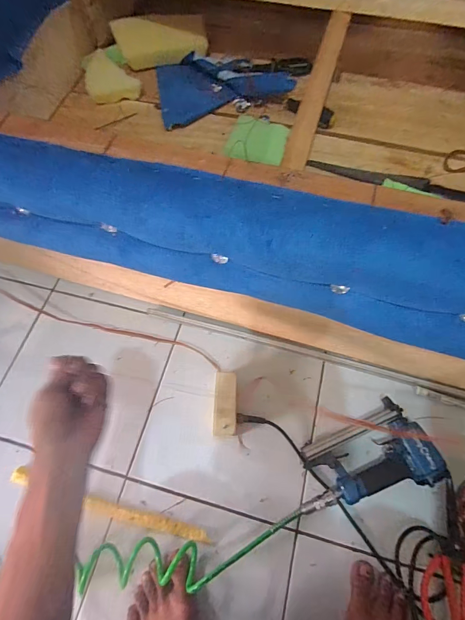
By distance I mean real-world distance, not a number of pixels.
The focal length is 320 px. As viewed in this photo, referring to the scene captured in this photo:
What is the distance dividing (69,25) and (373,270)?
2.278 feet

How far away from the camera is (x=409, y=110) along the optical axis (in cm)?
61.6

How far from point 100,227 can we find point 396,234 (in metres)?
0.36

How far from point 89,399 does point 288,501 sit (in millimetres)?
372

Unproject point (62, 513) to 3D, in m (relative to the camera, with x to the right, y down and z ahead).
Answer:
(-0.172, 0.206, 0.327)

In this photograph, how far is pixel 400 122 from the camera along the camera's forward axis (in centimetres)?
60.6

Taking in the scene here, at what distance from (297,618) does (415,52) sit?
1.07 meters

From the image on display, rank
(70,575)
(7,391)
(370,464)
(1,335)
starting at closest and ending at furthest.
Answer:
(70,575) < (370,464) < (7,391) < (1,335)

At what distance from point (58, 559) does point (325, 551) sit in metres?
0.39

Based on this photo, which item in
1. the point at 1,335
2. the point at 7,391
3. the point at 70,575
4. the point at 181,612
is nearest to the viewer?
the point at 70,575

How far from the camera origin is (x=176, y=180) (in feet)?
1.22

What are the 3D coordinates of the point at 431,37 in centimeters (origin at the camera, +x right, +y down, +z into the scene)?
(43.9, -60.1, 71.3)

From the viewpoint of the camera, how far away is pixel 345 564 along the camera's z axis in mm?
492

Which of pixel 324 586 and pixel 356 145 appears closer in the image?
pixel 324 586

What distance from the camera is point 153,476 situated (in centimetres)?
55.8

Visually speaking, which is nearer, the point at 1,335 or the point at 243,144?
the point at 243,144

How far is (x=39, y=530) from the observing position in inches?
12.43

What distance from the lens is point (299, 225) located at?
37.5 cm

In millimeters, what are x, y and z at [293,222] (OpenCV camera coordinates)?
(71, -101, 376)

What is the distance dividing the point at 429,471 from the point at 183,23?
37.36 inches

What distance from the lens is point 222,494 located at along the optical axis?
21.49 inches

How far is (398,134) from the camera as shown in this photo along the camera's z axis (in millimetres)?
595
